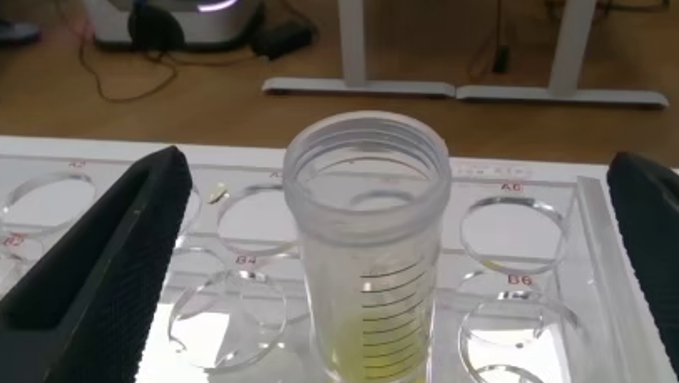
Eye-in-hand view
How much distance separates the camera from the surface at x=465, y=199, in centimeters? about 17cm
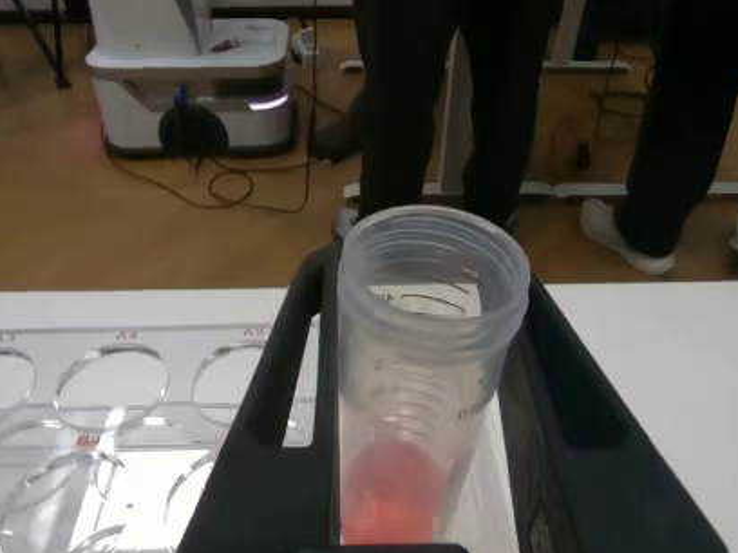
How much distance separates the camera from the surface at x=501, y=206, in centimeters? about 138cm
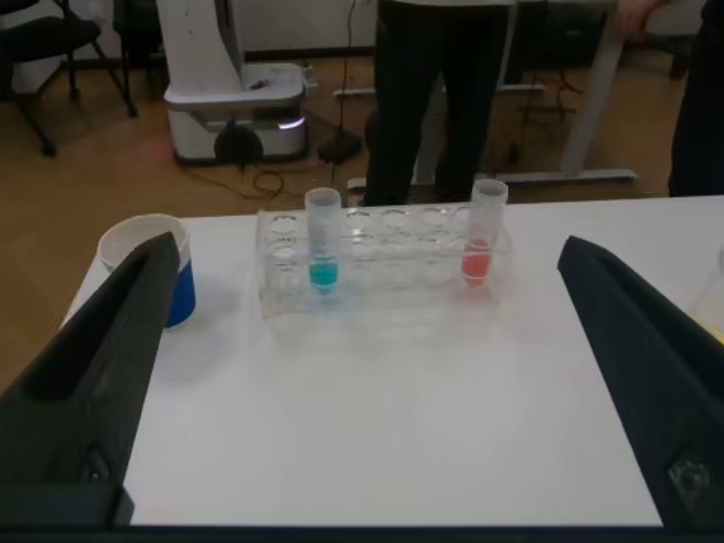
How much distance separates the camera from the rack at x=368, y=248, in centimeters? about 48cm
